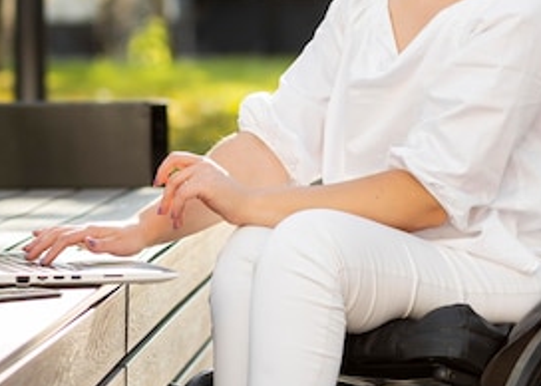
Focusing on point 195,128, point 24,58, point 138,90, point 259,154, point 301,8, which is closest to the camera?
point 259,154

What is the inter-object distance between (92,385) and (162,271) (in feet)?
1.16

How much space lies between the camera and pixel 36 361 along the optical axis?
3.16 meters

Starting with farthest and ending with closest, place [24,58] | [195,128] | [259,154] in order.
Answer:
[195,128] → [24,58] → [259,154]

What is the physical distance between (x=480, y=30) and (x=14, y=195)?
307cm

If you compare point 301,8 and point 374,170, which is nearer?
point 374,170

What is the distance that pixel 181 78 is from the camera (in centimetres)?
2665

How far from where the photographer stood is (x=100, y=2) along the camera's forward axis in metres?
52.8

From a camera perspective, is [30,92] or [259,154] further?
[30,92]

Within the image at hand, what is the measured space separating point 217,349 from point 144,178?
352 cm

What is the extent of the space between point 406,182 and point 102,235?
2.12ft

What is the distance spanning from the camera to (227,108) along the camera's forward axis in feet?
66.1

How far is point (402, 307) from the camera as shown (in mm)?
3839

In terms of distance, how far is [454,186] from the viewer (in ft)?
12.9

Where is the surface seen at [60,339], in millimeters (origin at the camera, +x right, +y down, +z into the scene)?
(-305, 213, 3338)

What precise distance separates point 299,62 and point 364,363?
33.1 inches

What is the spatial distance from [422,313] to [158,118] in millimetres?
3516

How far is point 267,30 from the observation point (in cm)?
5574

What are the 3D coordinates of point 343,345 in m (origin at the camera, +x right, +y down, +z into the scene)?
(0.12, 0.25, 3.71)

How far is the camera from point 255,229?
3877 millimetres

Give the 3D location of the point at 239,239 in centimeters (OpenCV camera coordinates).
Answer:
(-5, 8, 386)

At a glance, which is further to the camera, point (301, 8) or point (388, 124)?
point (301, 8)

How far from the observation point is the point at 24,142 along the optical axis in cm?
729
